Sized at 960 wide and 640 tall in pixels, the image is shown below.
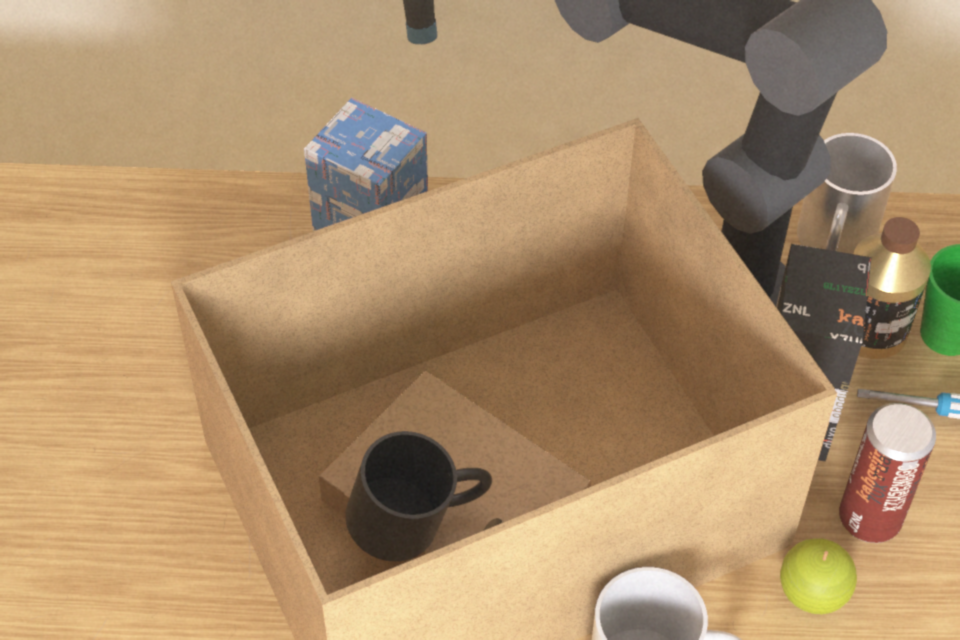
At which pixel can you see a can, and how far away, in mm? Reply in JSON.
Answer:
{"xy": [886, 472], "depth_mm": 1350}

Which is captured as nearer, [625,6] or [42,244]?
[625,6]

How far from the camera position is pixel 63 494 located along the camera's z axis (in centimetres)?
145.9

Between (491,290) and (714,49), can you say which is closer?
(714,49)

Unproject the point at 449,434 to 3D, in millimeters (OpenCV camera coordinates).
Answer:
(-25, 95, 1447)

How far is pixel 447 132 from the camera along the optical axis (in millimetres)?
2071

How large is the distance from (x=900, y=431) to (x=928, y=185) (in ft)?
2.754

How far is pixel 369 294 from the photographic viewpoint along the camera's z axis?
143.0cm

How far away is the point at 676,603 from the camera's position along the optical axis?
4.370ft

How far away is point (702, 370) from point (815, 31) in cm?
32.8

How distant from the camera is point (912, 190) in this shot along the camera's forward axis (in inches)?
83.57

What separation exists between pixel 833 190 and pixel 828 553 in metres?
0.346

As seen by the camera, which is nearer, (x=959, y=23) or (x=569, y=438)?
(x=569, y=438)

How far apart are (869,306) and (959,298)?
0.114m

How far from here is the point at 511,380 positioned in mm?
1529

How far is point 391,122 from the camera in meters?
1.449

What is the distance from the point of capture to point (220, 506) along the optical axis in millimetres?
1453

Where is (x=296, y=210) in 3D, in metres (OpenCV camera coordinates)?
(-0.173, -0.103, 1.648)
